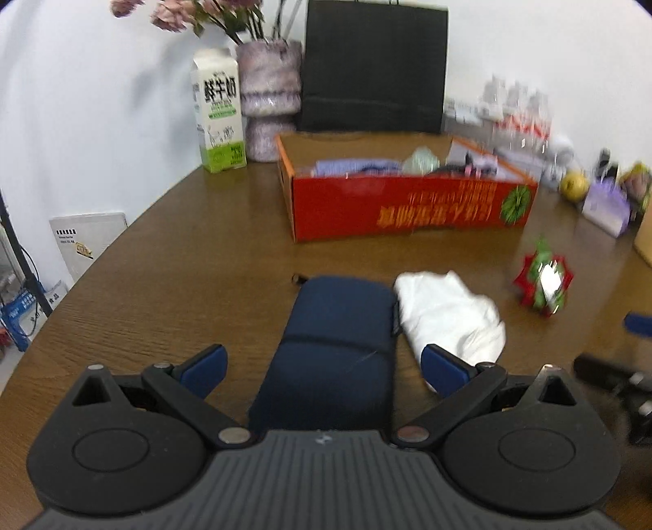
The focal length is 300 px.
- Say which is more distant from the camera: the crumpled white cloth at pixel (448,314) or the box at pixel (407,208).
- It's the box.
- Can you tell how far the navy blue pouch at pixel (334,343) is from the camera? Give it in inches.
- The camera is 7.4 inches from the navy blue pouch at pixel (334,343).
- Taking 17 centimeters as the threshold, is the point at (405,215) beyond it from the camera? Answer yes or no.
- yes
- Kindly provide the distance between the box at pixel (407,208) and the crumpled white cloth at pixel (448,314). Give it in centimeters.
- About 14.0 centimeters, straight-line.
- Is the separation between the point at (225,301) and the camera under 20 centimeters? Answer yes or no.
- no
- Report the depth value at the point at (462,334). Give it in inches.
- The point at (462,334) sits about 7.5 inches away.
